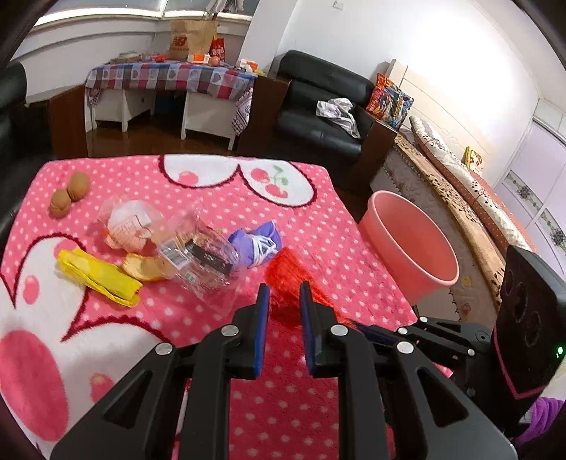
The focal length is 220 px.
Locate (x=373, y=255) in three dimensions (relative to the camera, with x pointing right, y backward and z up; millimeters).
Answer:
(123, -283, -31)

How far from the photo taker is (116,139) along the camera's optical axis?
42.77 inches

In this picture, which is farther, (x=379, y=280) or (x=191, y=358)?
(x=379, y=280)

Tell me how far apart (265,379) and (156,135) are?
5.308ft

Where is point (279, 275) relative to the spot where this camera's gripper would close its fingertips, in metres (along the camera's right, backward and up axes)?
(-0.002, -0.007, 0.008)

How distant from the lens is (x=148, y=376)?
0.168 feet

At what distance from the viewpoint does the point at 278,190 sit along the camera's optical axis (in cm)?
32.8

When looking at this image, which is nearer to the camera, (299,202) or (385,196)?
(299,202)

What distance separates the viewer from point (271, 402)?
0.442 ft

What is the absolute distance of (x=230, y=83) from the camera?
99.2cm

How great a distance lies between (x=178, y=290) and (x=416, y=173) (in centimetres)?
117.8

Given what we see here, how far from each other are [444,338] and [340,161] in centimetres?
130.3

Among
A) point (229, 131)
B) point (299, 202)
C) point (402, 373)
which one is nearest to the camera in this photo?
point (402, 373)

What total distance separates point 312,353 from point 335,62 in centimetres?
201.0

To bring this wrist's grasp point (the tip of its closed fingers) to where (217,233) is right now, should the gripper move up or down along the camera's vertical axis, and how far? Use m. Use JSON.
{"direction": "up", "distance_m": 0.035}

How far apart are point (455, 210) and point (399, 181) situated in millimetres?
466

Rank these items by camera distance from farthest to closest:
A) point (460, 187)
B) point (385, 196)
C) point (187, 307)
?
point (460, 187) > point (385, 196) > point (187, 307)

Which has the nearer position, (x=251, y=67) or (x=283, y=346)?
(x=283, y=346)

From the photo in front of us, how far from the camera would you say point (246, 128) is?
1.157m

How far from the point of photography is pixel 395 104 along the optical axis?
1332 mm

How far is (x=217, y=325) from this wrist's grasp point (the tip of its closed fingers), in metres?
0.081

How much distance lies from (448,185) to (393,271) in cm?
95.5

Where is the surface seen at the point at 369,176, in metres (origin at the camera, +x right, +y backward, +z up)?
(0.570, -1.344, 0.378)

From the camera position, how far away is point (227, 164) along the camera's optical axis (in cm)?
31.7

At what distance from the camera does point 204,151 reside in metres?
1.247

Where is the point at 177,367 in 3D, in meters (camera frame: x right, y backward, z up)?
(-0.039, -0.061, -0.049)

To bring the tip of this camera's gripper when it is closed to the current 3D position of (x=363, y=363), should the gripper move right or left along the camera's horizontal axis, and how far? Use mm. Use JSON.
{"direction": "right", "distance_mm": 26}
